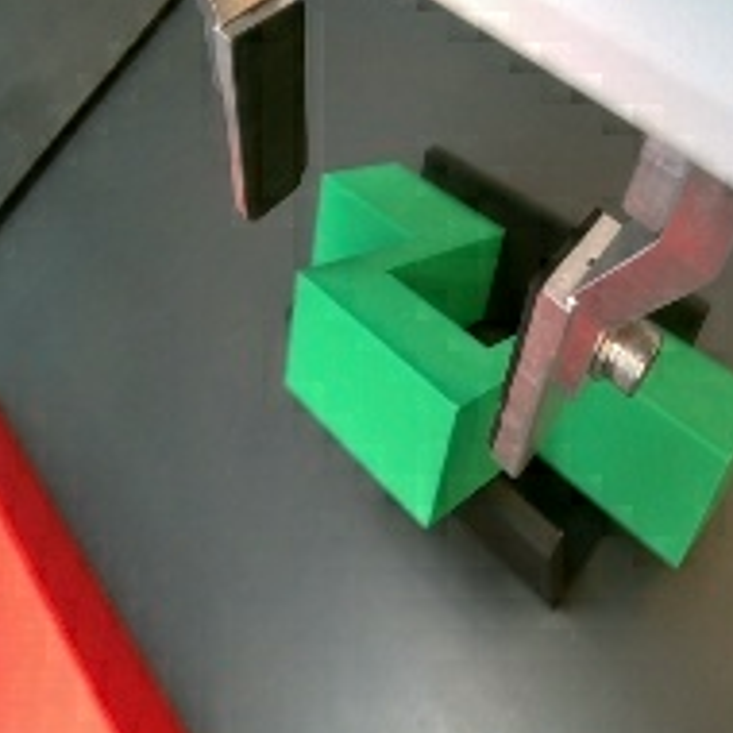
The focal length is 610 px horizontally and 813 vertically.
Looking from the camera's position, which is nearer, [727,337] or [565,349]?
[565,349]

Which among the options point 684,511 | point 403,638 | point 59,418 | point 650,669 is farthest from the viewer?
point 59,418

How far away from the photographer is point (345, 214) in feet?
0.792

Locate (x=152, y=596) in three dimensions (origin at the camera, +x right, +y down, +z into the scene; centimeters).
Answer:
(-9.6, 7.7, 26.3)

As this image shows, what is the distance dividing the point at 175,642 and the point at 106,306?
164 mm

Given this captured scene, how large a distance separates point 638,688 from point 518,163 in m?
0.183

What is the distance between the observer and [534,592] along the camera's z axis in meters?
0.218

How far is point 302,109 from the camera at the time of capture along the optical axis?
171mm

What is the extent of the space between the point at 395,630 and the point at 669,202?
163mm

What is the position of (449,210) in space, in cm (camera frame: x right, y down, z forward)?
(3.3, -4.7, 24.8)

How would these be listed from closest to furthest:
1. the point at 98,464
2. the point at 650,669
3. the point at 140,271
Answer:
the point at 650,669, the point at 98,464, the point at 140,271

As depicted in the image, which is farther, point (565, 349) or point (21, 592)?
point (21, 592)

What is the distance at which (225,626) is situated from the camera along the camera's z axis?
0.247m

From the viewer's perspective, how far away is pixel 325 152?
1.113ft

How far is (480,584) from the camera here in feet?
0.738

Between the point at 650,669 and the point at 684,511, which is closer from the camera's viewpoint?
the point at 684,511

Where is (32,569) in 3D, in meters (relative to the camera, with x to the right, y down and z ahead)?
(-0.128, 0.058, 0.222)

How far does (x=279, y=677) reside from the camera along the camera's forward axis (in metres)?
0.233

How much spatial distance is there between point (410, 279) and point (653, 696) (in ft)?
0.429

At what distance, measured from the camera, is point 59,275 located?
0.369 metres

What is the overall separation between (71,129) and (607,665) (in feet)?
1.375

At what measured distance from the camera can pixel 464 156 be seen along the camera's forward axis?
0.308m

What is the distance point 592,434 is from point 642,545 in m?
0.052
